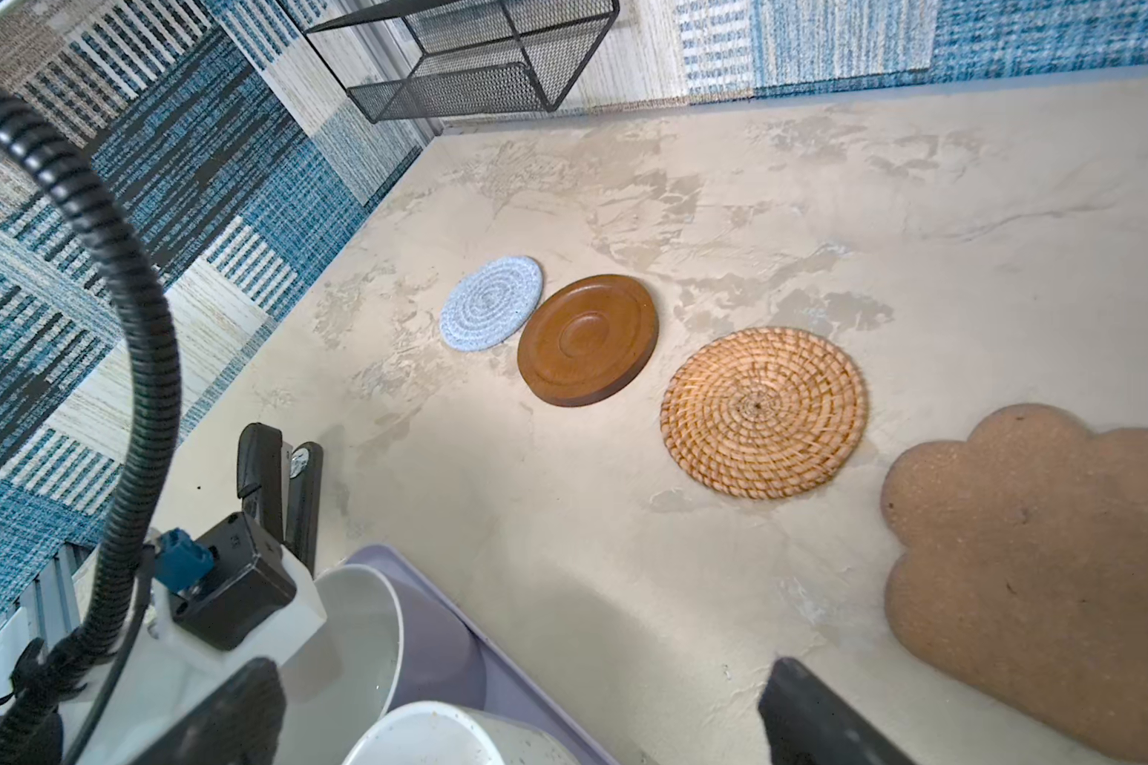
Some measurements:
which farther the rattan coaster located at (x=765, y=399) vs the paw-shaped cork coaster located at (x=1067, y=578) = rattan coaster
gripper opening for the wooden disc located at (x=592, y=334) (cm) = 11
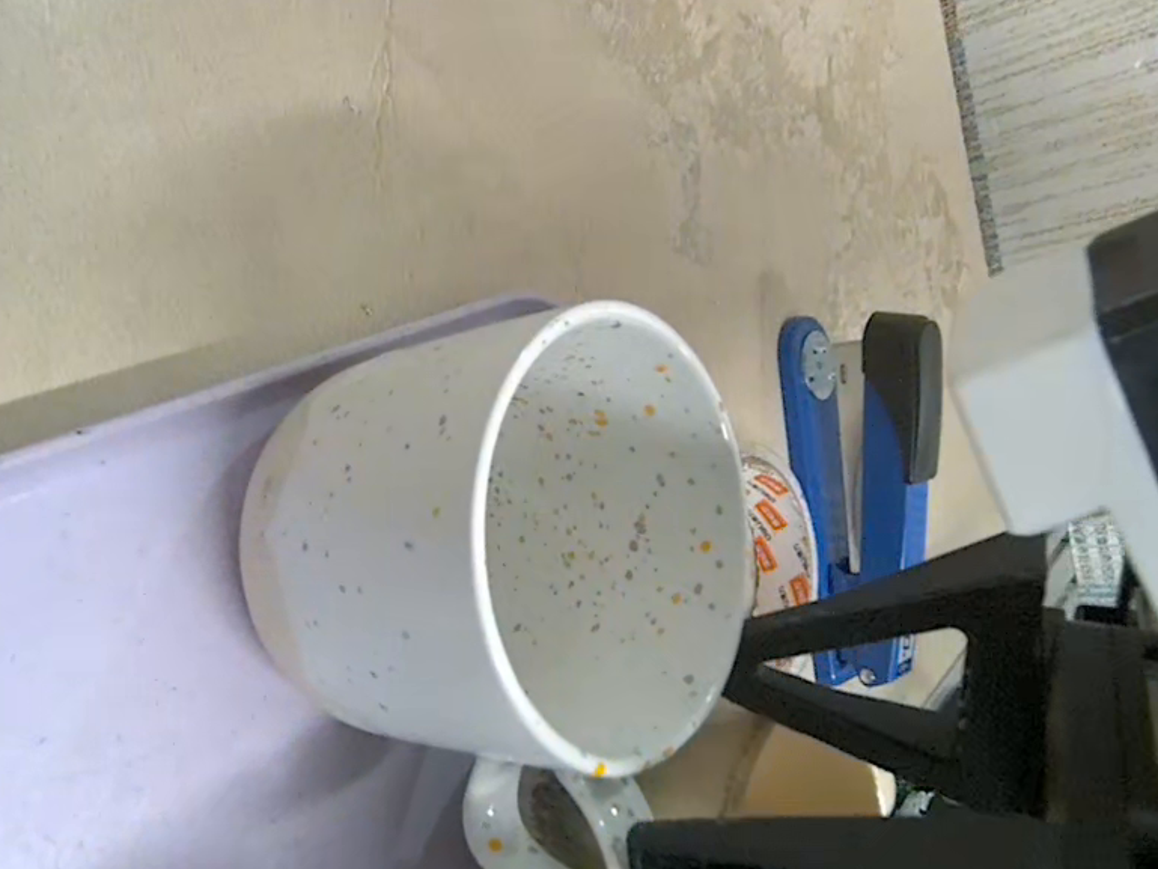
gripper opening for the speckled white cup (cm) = 8
